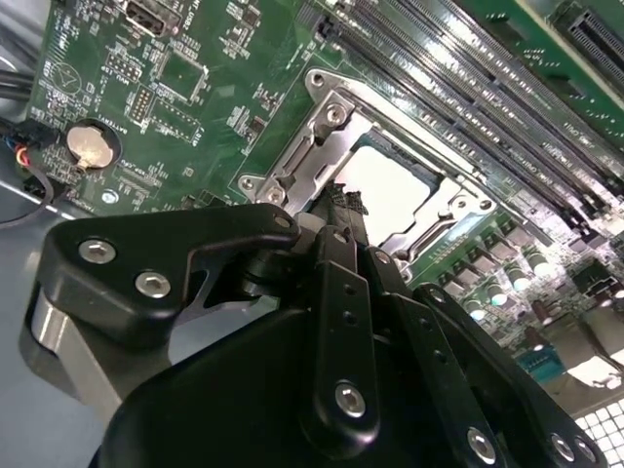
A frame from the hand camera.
(1) What's the camera depth reading for the point at (231, 182)?
Solution: It's roughly 179 millimetres from the lens.
(2) Between the point at (231, 182) and the point at (312, 361), what's the distance?
Solution: ~125 millimetres
(3) how far away is the point at (312, 361) from the camera in this shot
Solution: Depth: 69 millimetres.
(4) Where along the depth axis is the point at (82, 205), counting from the camera?
Solution: The depth is 192 millimetres.
(5) Depth reading at the point at (587, 343)?
Solution: Around 195 millimetres.
(6) Distance of the point at (86, 397) from the lens?
Solution: Depth: 67 millimetres.
(7) From this vantage point, how far off is the point at (254, 84)?
Solution: Approximately 153 millimetres.
(8) For this image, determine the depth of the point at (266, 117).
Solution: 160 millimetres or so.
